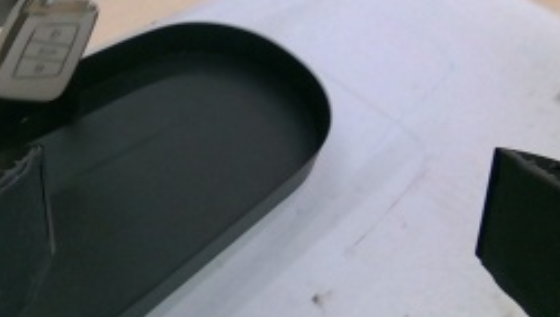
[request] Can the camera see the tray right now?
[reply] yes
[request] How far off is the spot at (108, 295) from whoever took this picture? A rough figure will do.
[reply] Relative to the camera, the spot at (108, 295) sits at a depth of 0.24 m.
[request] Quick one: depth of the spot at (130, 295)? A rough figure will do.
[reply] Looking through the camera, the spot at (130, 295) is about 0.25 m away.
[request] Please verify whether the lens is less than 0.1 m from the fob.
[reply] no
